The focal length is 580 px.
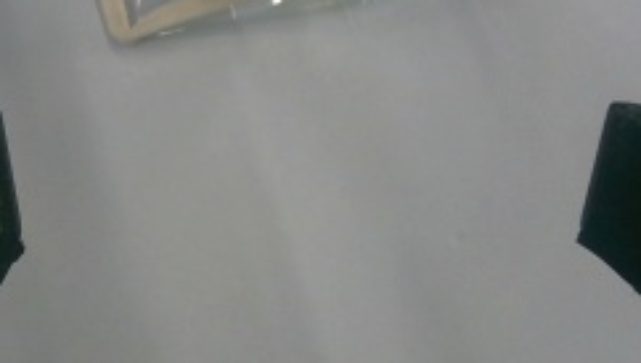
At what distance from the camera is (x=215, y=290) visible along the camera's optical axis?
233 millimetres

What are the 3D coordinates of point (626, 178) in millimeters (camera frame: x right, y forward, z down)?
(44, 88, -1)

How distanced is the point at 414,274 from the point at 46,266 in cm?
15.0

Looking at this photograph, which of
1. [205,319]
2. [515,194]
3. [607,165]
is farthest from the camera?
[515,194]

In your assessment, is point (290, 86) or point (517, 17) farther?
point (517, 17)

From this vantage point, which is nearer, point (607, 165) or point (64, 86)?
point (607, 165)

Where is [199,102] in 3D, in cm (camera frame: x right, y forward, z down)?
(-5.4, 25.3, -3.6)

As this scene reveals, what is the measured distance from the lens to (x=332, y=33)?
26.9cm

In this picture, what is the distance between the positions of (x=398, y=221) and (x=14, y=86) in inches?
7.13

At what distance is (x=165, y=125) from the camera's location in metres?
0.249

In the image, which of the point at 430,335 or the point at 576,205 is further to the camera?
the point at 576,205

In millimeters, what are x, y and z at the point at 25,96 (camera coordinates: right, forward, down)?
(-133, 245, -38)

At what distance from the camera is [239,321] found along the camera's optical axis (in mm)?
231

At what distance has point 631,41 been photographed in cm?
28.6

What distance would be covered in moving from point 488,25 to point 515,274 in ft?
0.382

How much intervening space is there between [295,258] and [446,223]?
65mm

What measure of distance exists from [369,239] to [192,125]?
0.091m

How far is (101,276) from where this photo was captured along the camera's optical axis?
22.9 cm

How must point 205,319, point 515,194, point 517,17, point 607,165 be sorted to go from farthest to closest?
point 517,17 → point 515,194 → point 205,319 → point 607,165

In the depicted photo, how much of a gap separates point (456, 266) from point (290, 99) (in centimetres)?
10.0

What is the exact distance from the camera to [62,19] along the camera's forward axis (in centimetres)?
25.6

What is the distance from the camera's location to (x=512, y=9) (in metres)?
0.284

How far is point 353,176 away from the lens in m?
0.252
